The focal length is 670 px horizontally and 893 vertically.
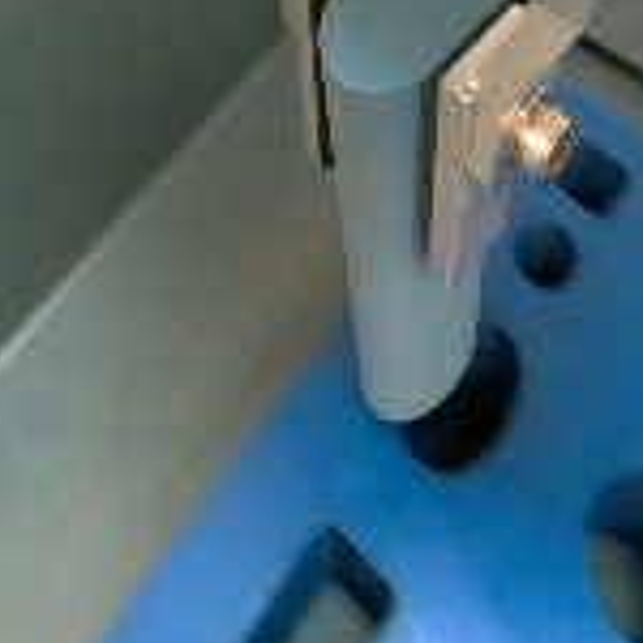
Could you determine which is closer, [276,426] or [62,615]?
[276,426]

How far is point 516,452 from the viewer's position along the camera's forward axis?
0.197 metres

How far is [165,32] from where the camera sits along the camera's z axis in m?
0.293

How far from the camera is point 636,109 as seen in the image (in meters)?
0.312

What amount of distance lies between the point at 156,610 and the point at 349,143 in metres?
0.117

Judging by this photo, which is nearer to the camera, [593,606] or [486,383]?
[593,606]

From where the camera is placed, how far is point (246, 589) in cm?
18.7

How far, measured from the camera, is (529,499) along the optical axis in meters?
0.191

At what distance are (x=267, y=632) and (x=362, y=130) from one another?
12.7 centimetres

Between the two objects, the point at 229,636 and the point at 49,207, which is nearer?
the point at 229,636

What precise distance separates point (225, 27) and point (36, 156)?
0.098 meters

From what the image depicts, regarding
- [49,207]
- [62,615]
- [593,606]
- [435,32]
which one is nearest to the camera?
[435,32]

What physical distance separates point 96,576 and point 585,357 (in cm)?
17.6

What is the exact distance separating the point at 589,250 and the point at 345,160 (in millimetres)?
130

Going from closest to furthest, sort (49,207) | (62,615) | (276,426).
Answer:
(276,426), (62,615), (49,207)

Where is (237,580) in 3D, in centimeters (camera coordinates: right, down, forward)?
(-2.3, 5.4, 18.8)

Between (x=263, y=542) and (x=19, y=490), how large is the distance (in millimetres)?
115

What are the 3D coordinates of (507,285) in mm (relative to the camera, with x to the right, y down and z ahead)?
(62, -9, 220)

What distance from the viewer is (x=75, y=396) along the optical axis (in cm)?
26.9

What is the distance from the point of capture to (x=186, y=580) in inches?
7.43

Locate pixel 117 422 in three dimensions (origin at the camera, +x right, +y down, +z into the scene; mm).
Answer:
(-78, 29, 264)

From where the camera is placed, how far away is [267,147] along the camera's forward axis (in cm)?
31.5

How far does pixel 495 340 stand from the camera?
220 mm
